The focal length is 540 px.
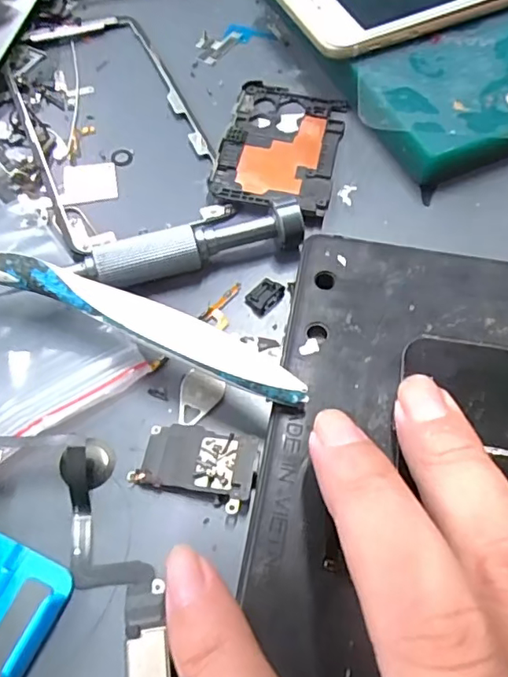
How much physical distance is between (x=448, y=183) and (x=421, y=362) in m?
0.095

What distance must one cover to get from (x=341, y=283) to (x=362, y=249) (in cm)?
1.6

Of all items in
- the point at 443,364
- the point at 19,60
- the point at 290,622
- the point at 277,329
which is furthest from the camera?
the point at 19,60

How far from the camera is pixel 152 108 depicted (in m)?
0.242

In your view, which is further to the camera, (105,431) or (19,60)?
(19,60)

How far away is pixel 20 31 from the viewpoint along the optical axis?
25.7 centimetres

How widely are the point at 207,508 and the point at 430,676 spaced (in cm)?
8.6

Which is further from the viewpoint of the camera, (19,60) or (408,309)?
(19,60)

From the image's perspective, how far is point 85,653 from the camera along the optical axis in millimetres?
139

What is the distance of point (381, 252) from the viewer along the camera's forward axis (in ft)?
0.598

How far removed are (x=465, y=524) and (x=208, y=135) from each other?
0.603 ft

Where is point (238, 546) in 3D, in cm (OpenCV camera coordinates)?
(-0.4, 5.8, 15.1)

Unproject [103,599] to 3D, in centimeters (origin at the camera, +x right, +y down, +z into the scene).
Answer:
(-4.1, 7.0, 14.5)

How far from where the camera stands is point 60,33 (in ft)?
0.863

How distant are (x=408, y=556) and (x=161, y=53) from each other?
247 mm

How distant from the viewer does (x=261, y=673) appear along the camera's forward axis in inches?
3.68

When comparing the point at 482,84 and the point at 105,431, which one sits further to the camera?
the point at 482,84

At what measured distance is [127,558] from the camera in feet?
0.491

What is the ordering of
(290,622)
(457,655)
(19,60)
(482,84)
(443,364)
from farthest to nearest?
1. (19,60)
2. (482,84)
3. (443,364)
4. (290,622)
5. (457,655)

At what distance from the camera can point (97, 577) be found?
14.8cm

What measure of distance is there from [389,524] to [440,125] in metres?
0.168

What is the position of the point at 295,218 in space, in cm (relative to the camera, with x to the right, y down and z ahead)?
(1.4, -4.2, 19.2)

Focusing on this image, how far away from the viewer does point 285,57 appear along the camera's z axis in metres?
0.260
